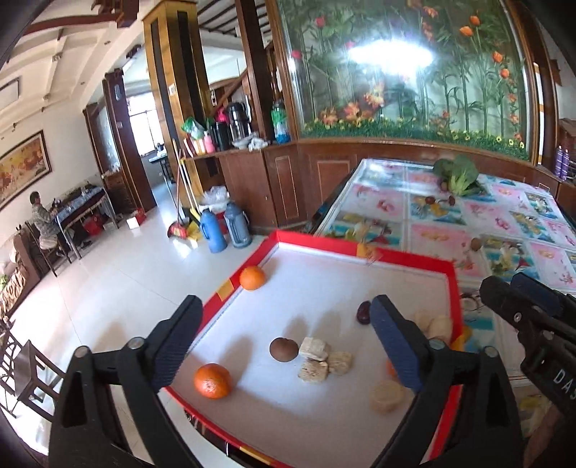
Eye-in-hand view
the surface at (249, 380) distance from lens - 6.8 inches.
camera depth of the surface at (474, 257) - 10.2 inches.
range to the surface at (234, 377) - 6.9 inches.
